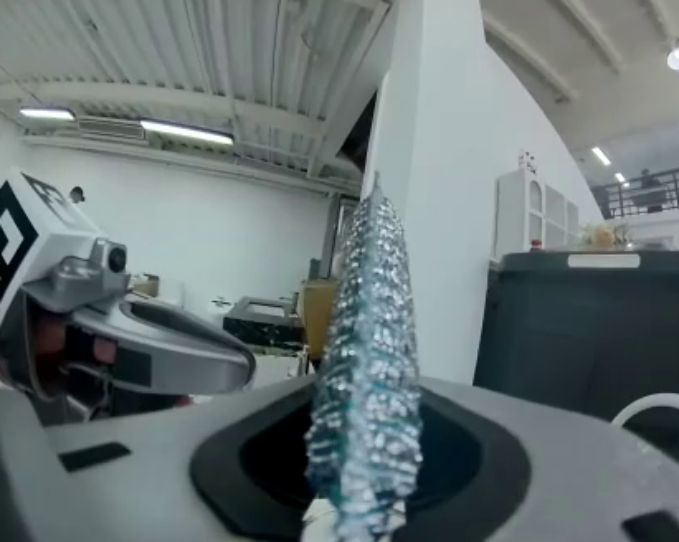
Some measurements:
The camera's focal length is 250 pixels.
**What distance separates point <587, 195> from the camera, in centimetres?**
221.0

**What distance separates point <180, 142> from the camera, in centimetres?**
384.8

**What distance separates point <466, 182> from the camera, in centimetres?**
50.2

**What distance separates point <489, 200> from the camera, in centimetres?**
52.5

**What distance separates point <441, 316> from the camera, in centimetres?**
49.2

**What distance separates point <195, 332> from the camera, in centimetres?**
18.6

